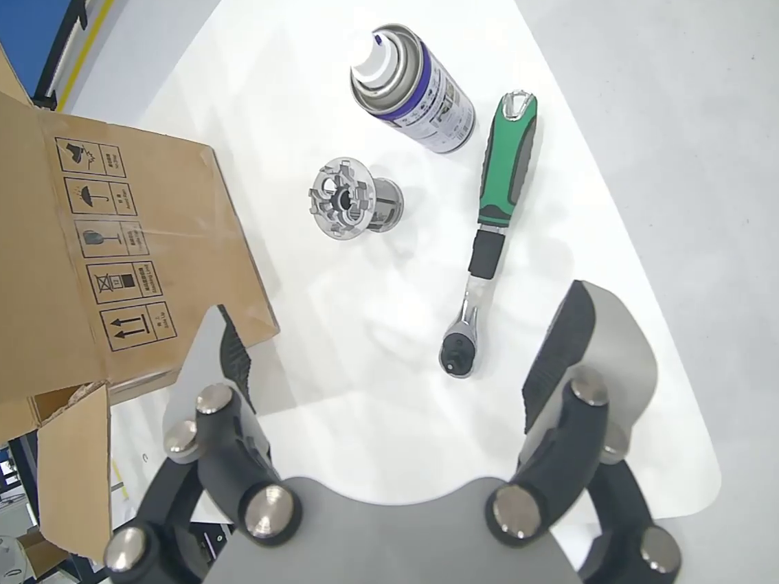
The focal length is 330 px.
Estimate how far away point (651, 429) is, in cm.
21.8
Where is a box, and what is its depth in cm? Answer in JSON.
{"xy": [113, 239], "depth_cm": 26.2}
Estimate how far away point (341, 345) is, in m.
0.332
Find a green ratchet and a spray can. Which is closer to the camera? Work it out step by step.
Green ratchet: at (510, 143), depth ≈ 21.4 cm
Spray can: at (400, 82), depth ≈ 16.4 cm
Compare the depths: 16.4 < 21.4
Closer to the camera: spray can
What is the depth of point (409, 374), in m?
0.300
